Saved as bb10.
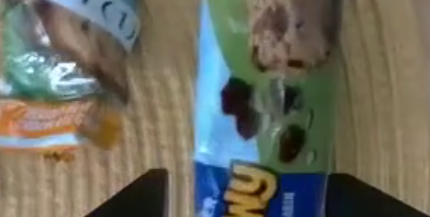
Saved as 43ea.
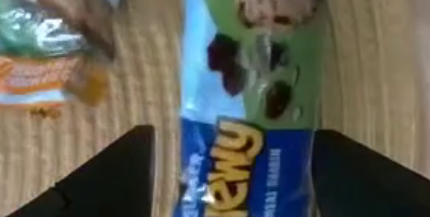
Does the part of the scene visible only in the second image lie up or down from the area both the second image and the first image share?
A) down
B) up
A
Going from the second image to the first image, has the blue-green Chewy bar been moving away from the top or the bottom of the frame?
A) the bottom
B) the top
B
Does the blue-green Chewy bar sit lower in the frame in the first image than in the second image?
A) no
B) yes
B
